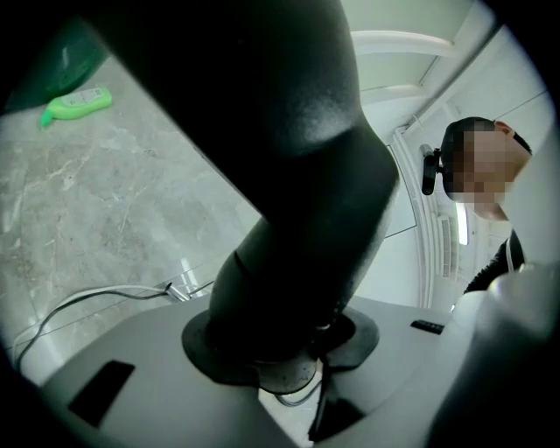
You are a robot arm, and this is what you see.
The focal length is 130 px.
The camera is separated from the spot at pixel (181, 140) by 0.478 m.
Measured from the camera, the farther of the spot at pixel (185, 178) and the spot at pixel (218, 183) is the spot at pixel (218, 183).
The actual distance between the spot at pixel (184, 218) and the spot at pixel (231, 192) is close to 0.381 m.
